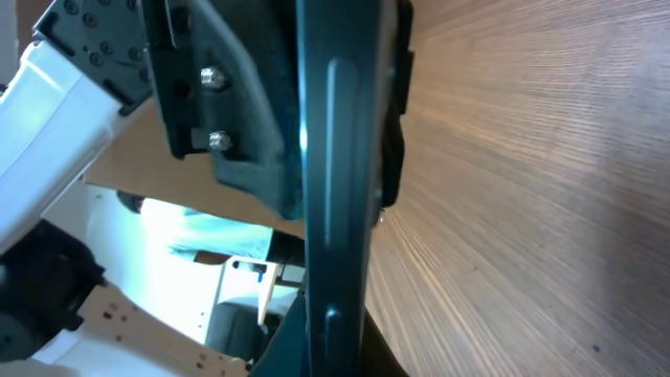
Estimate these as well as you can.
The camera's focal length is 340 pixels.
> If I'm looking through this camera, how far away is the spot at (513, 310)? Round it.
About 24 centimeters.
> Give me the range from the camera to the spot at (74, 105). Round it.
The spot at (74, 105) sits about 19 centimeters away.
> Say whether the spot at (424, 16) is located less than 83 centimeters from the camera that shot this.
Yes.
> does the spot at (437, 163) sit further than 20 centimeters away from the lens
Yes.
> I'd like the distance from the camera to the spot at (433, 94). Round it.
It's about 42 centimeters away.
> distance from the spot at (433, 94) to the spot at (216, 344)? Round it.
My estimate is 265 centimeters.
